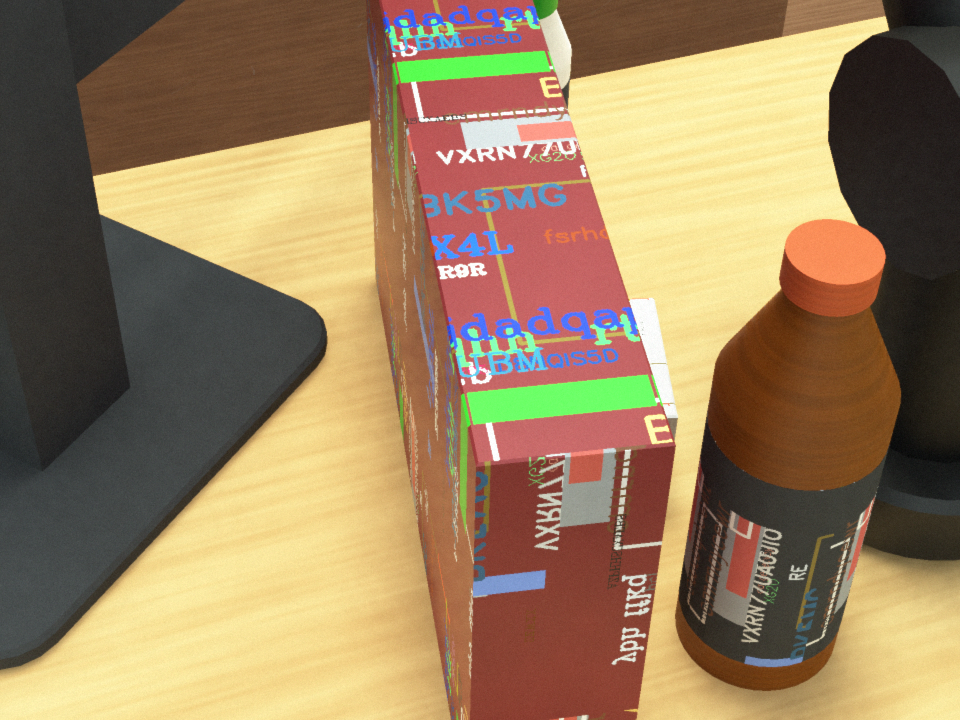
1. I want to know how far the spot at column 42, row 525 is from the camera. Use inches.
about 26.2in
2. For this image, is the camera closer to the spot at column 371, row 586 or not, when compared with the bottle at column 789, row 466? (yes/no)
no
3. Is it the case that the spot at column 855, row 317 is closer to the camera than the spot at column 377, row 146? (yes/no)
yes
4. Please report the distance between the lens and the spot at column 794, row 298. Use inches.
about 20.5in
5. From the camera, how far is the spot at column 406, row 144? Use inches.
about 22.4in
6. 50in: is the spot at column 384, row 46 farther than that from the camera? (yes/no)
no
